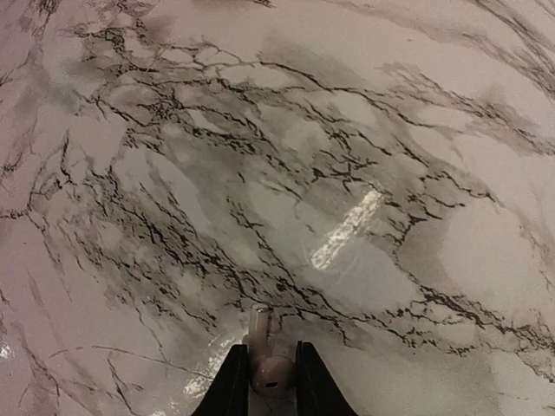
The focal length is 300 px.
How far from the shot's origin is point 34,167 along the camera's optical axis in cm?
13.0

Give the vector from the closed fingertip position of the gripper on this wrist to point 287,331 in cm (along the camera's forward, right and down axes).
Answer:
(0.5, 0.5, -0.8)

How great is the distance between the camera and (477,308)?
0.093 metres

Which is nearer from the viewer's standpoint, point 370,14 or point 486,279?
point 486,279

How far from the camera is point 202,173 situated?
118mm

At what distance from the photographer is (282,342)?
0.322 ft

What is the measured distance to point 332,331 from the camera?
3.84 inches

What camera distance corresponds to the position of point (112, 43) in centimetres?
14.9

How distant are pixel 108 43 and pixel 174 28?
46 mm

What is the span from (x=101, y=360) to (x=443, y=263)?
0.144m

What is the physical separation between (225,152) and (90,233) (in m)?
0.070

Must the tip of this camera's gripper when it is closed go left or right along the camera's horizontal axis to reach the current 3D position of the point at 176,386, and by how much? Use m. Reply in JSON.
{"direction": "left", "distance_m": 0.037}

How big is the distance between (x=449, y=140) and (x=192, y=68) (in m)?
0.125

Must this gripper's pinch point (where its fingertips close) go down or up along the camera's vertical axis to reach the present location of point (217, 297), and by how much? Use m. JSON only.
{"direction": "up", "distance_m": 0.018}

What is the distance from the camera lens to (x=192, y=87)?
13.1 centimetres

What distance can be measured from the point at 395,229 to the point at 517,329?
0.241 feet

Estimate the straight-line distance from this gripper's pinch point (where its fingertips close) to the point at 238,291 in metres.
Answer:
0.027

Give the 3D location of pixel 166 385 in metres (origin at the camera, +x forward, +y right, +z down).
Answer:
(0.096, -0.040, 0.069)

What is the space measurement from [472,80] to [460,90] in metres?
0.013

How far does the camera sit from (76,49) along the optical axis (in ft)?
0.504

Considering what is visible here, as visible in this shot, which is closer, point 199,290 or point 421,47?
point 199,290

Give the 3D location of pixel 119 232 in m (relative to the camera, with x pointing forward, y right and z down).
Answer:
(0.115, -0.063, 0.011)

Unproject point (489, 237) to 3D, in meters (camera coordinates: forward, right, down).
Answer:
(0.100, 0.090, 0.013)

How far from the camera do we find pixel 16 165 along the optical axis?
0.132m

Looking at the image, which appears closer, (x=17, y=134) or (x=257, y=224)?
(x=257, y=224)
